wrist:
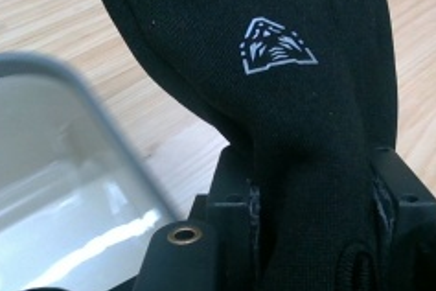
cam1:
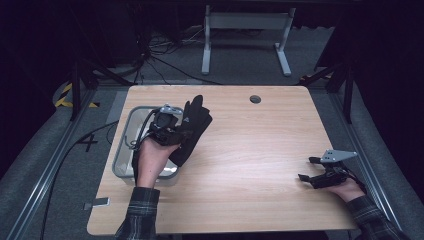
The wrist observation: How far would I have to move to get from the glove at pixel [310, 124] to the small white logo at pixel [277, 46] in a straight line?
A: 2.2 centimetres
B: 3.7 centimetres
A: 2.2 centimetres

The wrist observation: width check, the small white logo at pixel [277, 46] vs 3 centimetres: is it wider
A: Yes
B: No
B: No

